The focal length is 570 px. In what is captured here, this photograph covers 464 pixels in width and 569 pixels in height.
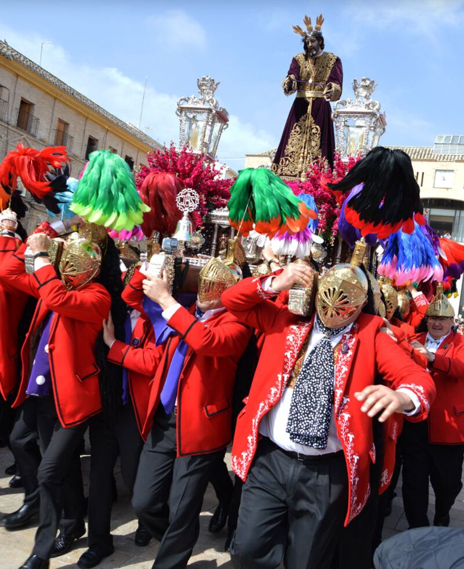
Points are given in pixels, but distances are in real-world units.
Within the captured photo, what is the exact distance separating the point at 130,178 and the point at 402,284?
8.13 feet

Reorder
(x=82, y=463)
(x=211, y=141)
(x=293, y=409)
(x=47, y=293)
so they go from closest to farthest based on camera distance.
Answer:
(x=293, y=409), (x=47, y=293), (x=82, y=463), (x=211, y=141)

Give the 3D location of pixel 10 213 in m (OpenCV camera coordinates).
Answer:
(-1.82, -0.58, 4.67)

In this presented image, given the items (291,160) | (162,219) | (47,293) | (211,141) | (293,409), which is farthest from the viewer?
(211,141)

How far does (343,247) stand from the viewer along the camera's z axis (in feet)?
29.1

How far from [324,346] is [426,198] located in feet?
111

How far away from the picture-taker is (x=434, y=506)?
5176 millimetres

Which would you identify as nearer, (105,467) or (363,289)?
(363,289)

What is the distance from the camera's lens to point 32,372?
3625 mm

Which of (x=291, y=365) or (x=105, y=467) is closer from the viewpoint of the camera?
(x=291, y=365)

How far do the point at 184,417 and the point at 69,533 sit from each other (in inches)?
47.4

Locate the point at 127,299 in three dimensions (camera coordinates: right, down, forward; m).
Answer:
(-0.65, 0.09, 3.57)

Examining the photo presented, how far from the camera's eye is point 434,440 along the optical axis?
13.9 feet

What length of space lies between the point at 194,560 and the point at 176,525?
640mm

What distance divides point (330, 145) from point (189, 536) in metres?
9.44

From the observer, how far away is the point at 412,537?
173 centimetres

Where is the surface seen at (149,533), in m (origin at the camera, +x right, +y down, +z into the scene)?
(-0.54, 1.62, 3.71)

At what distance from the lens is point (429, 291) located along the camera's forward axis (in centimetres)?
550

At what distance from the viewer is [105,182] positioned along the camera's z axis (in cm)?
359

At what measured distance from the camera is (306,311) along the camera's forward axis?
2850mm

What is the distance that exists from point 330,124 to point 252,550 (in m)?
9.94

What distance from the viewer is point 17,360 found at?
4.34m

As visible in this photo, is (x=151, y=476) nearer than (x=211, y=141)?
Yes
